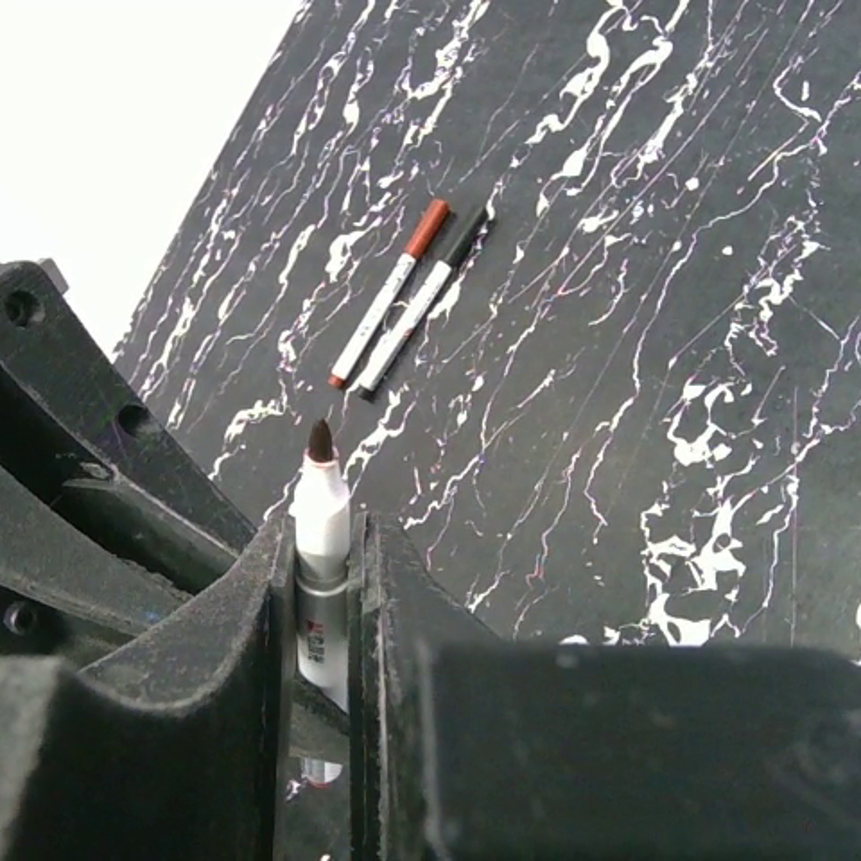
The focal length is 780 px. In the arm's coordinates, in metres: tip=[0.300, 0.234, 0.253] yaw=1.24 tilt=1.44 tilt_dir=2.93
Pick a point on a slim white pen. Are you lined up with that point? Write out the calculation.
Slim white pen: pixel (323, 494)
Spot straight below the gripper: (729, 702)
Offset right in the image: about 0.023 m (measured in the arm's xy plane; from this camera angle, the point appears left of the landing spot)
Offset up in the image: about -0.010 m (measured in the arm's xy plane; from this camera angle, the point appears above the landing spot)
Image right, in the arm's axes = (cos(yaw), sin(yaw)) = (cos(1.24), sin(1.24)) = (0.325, 0.946)
Image up, in the arm's axes = (-sin(yaw), cos(yaw)) = (-0.946, 0.325)
Move = offset right * image right + offset up * image up = 0.023 * (0.325, 0.946) + (-0.010) * (-0.946, 0.325) = (0.017, 0.019) m
New position = tip + move = (0.300, 0.234) + (0.017, 0.019) = (0.317, 0.253) m
Length of the move = sqrt(0.017^2 + 0.019^2) = 0.025 m
Lined up (within 0.02 m)? 0.025 >= 0.02, so no
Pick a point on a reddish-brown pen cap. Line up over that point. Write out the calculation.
Reddish-brown pen cap: pixel (438, 210)
Spot straight below the gripper: (729, 702)
Offset right in the image: about -0.106 m
Offset up in the image: about 0.321 m
Image right, in the arm's axes = (cos(yaw), sin(yaw)) = (cos(1.24), sin(1.24)) = (0.325, 0.946)
Image up, in the arm's axes = (-sin(yaw), cos(yaw)) = (-0.946, 0.325)
Move = offset right * image right + offset up * image up = -0.106 * (0.325, 0.946) + 0.321 * (-0.946, 0.325) = (-0.338, 0.004) m
New position = tip + move = (0.300, 0.234) + (-0.338, 0.004) = (-0.038, 0.238) m
Length of the move = sqrt((-0.338)^2 + 0.004^2) = 0.338 m
Lined up already (within 0.02 m)? 0.338 >= 0.02, so no
